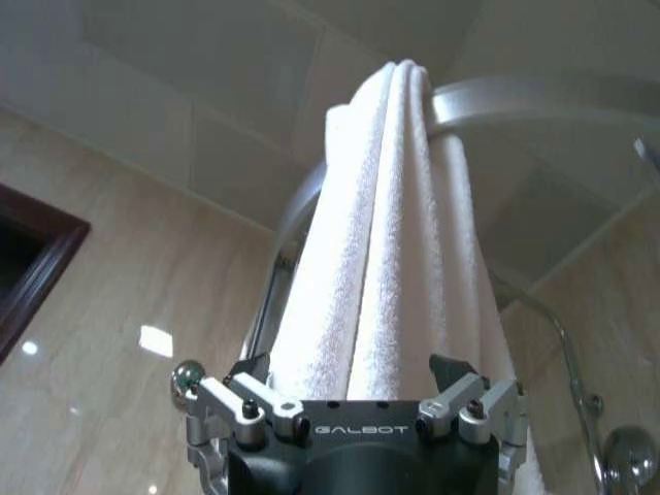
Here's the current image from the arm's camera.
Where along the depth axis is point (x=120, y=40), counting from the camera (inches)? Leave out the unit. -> 34.4
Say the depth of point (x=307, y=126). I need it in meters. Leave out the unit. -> 0.925
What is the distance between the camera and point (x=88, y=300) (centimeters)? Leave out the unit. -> 87.9
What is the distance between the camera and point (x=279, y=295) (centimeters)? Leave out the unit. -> 68.7
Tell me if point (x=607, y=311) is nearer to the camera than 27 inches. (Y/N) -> N
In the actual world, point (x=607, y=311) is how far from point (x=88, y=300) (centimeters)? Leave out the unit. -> 139.5
